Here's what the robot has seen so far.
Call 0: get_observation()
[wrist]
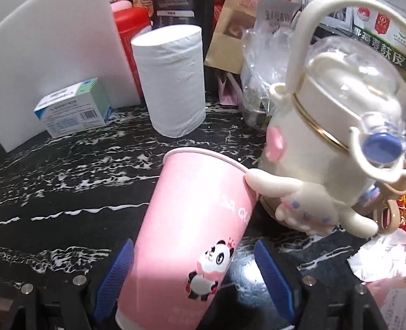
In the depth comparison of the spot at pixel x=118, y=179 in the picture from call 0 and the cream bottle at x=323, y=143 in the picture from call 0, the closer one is the cream bottle at x=323, y=143 in the picture from call 0.
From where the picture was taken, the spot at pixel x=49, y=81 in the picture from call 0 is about 23.7 centimetres away.
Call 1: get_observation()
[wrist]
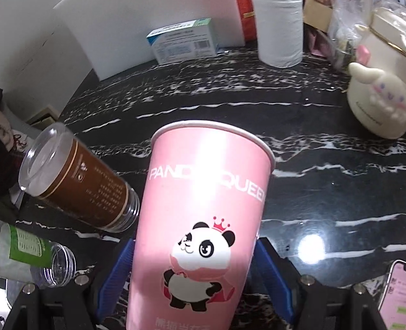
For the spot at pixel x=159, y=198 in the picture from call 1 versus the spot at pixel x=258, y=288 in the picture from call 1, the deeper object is the spot at pixel x=258, y=288 in the picture from call 1.
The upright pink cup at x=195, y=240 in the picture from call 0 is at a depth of 11.5 centimetres.
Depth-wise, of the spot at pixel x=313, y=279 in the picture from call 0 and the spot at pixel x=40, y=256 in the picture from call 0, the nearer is the spot at pixel x=313, y=279 in the picture from call 0.
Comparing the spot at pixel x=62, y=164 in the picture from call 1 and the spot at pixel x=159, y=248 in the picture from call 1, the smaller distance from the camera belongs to the spot at pixel x=159, y=248 in the picture from call 1.
